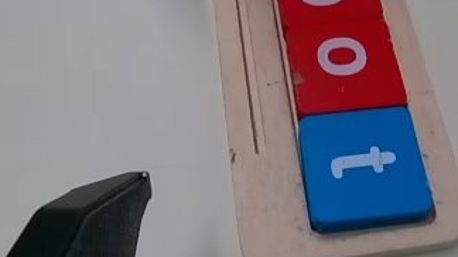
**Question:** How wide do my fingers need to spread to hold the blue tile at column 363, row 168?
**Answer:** Roughly 0.032 metres.

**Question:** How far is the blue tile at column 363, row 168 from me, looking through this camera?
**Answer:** Roughly 0.151 metres.

